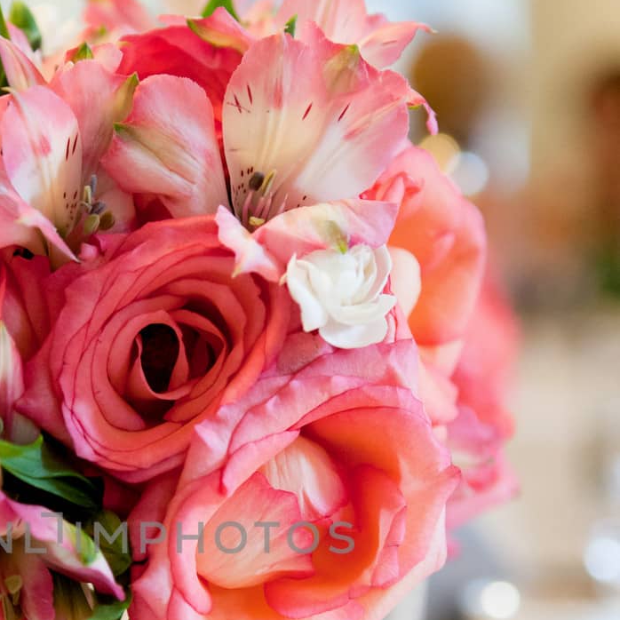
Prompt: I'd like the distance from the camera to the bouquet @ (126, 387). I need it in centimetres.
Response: 53.8

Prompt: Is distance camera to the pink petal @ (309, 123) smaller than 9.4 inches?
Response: no

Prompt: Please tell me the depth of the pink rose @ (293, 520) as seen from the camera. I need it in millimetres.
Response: 529

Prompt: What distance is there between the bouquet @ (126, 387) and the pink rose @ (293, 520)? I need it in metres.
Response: 0.057

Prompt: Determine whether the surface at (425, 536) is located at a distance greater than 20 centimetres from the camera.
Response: yes

